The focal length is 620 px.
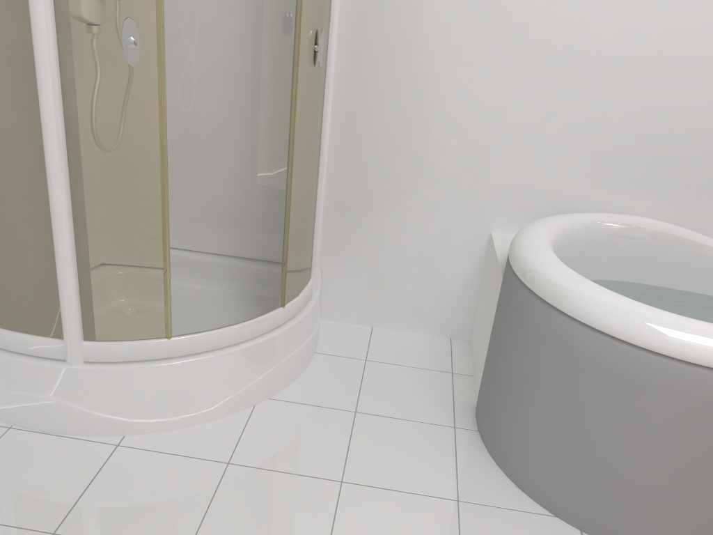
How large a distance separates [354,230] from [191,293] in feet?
2.33

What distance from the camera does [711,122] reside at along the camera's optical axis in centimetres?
215

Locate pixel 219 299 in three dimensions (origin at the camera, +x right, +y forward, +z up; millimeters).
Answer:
(-551, 2486, -128)

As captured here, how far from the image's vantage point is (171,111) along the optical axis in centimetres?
235

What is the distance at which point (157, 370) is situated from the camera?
1802 mm

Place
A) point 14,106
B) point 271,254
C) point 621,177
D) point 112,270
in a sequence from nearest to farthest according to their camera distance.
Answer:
point 14,106
point 112,270
point 621,177
point 271,254

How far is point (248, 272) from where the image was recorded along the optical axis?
2.52m

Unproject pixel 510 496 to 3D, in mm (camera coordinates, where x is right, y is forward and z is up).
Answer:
(442, 1778, -659)

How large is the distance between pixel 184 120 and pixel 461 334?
1.40m

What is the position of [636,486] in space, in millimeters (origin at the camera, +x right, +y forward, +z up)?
(708, 1561, -553)

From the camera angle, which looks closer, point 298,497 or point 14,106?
point 14,106

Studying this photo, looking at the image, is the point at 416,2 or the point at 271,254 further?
the point at 271,254

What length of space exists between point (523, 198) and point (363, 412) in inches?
39.3

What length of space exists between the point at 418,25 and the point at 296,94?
0.63 m

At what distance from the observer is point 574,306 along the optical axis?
1555 millimetres

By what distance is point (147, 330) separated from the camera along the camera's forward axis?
5.82 ft

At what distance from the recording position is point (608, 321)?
1.49 m

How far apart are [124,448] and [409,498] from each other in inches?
32.9

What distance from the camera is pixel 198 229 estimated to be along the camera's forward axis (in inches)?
99.6

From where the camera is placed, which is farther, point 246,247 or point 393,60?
point 246,247

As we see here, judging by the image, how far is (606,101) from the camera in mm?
2169

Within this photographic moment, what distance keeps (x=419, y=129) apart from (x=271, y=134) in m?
0.56

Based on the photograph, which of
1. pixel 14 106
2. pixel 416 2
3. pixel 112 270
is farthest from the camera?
pixel 416 2
